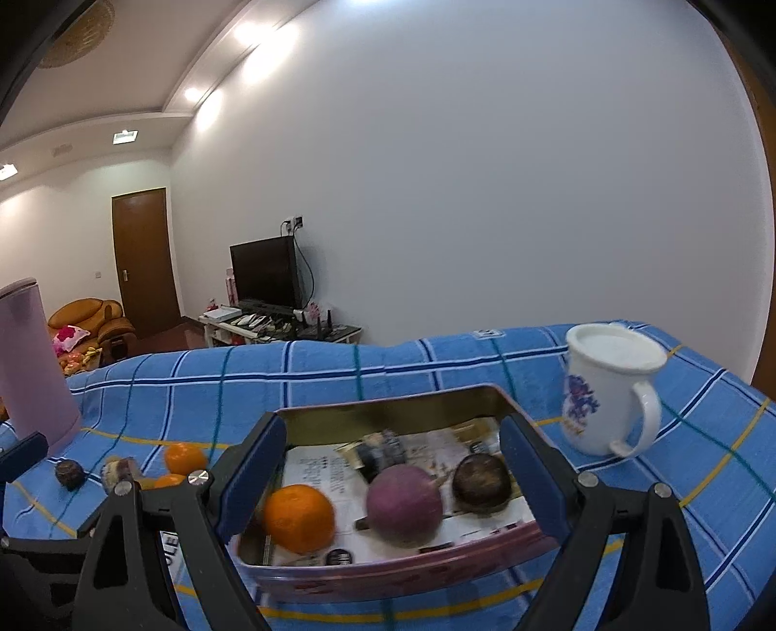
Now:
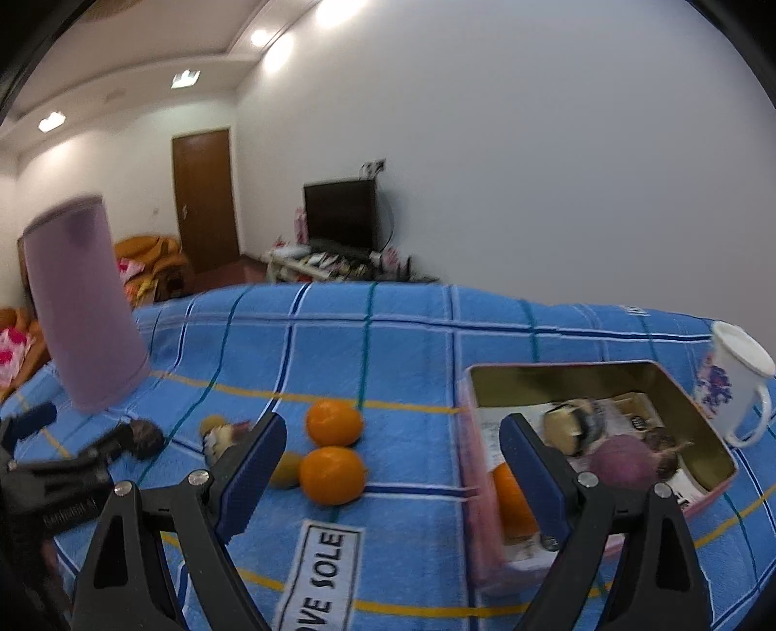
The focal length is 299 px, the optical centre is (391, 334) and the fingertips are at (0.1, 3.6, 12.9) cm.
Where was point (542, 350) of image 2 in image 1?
[366, 389]
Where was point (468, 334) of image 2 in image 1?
[298, 383]
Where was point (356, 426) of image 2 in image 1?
[201, 461]
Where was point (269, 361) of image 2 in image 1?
[157, 416]
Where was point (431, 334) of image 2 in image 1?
[268, 385]
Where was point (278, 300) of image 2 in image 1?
[164, 365]
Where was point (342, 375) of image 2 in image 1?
[204, 424]
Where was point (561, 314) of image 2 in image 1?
[393, 353]
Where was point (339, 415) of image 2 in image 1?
[188, 452]
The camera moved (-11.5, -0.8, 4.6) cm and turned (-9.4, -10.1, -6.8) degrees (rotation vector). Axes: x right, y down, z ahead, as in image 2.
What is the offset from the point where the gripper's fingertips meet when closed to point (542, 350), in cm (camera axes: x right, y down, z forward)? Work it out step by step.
Same point in image 1: (366, 389)
Lens distortion: too large to triangulate
Estimated depth ≈ 25.1 cm
Right of the camera ≈ 14.0 cm
Down from the camera ≈ 1.5 cm
From the fingertips = (right, down, depth) - fingertips = (14.0, 1.5, 25.1) - (0.1, 3.6, 12.9) = (13.9, -2.1, 12.2) cm
Between the fingers? no
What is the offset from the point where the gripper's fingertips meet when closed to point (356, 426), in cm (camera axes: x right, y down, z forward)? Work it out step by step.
Same point in image 1: (201, 461)
Lens distortion: too large to triangulate
Estimated depth ≈ 20.1 cm
Right of the camera ≈ -2.4 cm
Down from the camera ≈ 6.4 cm
From the fingertips = (right, down, depth) - fingertips = (-2.4, 6.4, 20.1) - (0.1, 3.6, 12.9) = (-2.5, 2.8, 7.2) cm
Between the fingers? no
